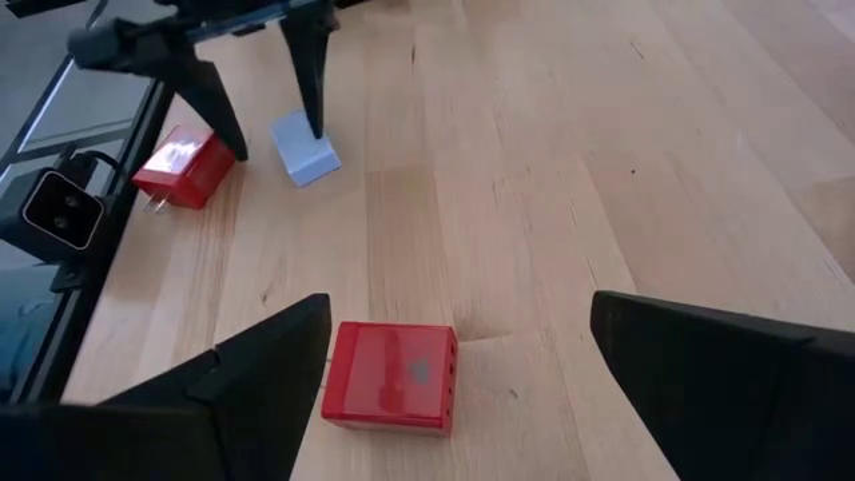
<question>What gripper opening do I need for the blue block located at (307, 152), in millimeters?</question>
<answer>around 34 mm</answer>
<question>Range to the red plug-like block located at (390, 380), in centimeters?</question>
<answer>around 19.1 cm</answer>
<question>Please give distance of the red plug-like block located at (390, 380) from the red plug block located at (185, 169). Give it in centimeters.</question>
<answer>around 21.6 cm</answer>
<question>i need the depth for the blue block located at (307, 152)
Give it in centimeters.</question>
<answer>around 30.1 cm</answer>
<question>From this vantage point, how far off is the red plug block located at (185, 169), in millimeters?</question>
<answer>around 299 mm</answer>
